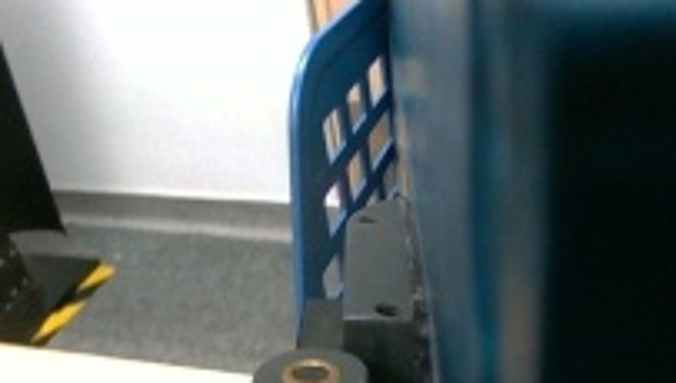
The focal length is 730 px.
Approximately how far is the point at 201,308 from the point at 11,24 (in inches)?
30.27

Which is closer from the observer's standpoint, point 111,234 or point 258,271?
point 258,271

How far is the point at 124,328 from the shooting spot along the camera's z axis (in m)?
1.498

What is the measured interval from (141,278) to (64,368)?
1170 mm

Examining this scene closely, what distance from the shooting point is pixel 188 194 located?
1783mm

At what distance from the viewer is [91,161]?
1.819 meters

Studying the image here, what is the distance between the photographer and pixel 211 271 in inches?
63.90

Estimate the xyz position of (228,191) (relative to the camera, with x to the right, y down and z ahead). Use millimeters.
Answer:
(-259, 1, 1743)

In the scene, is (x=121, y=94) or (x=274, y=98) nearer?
(x=274, y=98)

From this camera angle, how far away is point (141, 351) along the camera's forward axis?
142.7 cm

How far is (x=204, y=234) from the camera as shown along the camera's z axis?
1766 mm

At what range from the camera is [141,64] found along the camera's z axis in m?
1.616

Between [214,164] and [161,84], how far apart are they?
21.6 centimetres

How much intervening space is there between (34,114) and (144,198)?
32.4 centimetres

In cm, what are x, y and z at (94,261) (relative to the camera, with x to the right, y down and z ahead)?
(-56.5, 16.5, 172.0)

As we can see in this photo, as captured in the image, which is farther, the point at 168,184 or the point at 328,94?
the point at 168,184

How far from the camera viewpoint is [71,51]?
164.9 centimetres
